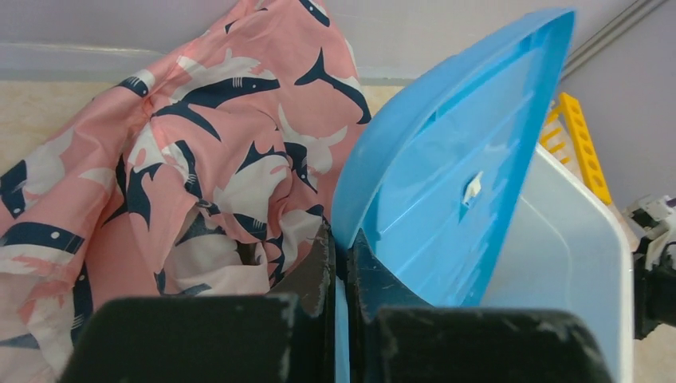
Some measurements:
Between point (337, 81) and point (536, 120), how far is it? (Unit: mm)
226 mm
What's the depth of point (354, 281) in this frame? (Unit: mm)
92 mm
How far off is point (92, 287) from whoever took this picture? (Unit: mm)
258 mm
